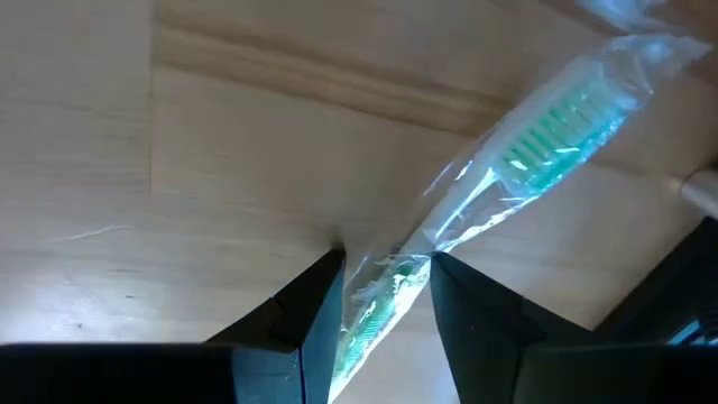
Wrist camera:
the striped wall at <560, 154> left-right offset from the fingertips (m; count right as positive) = Not in frame.
viewer distance to the wrapped brush at <494, 185> (m) = 0.08
